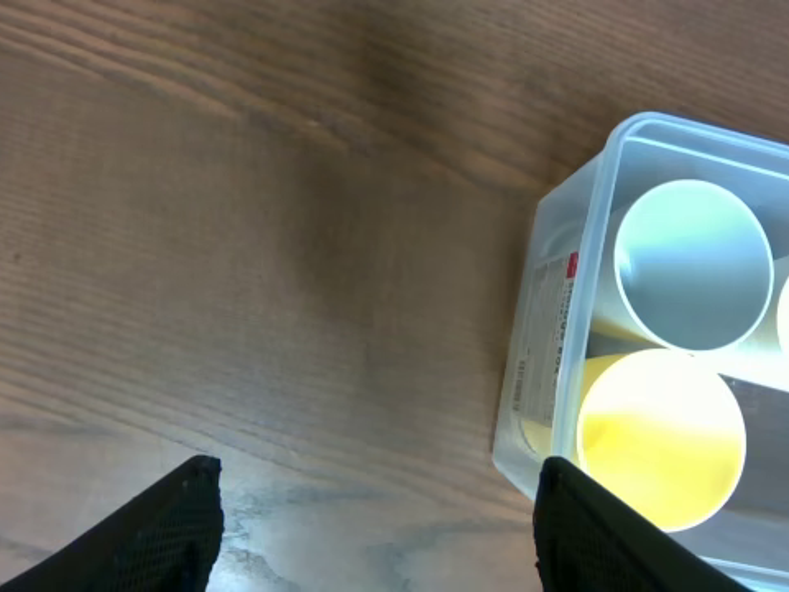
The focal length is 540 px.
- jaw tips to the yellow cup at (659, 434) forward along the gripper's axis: 4.9 inches
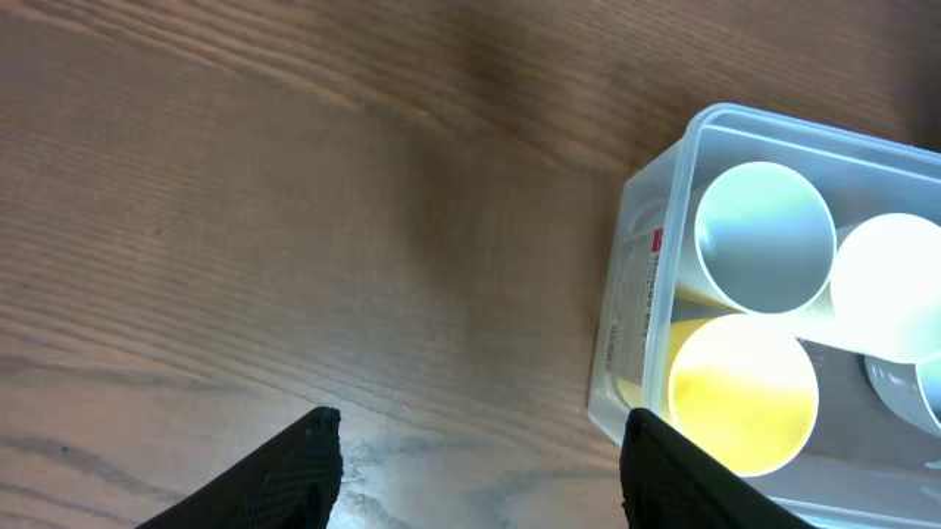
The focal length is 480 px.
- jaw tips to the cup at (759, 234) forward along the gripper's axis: 6.7 inches
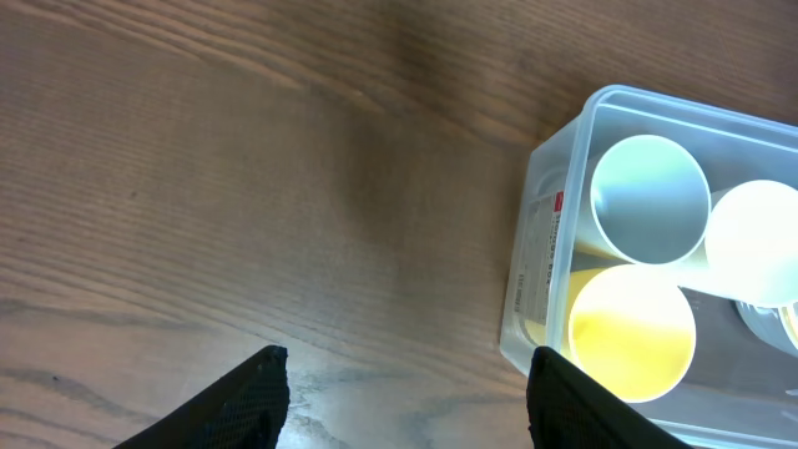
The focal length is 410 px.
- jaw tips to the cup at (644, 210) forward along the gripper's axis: 6.5 inches
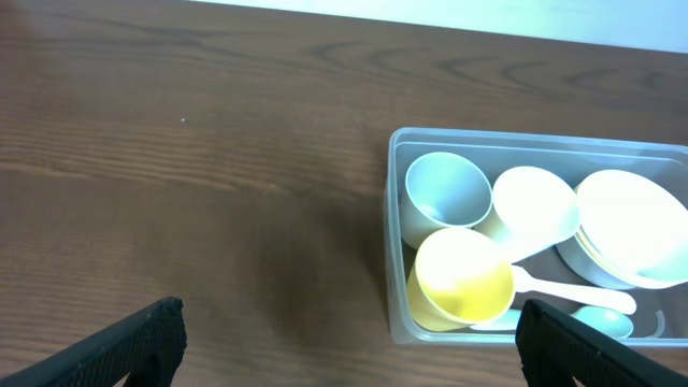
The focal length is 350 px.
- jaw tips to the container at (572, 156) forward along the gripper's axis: 9.9 inches
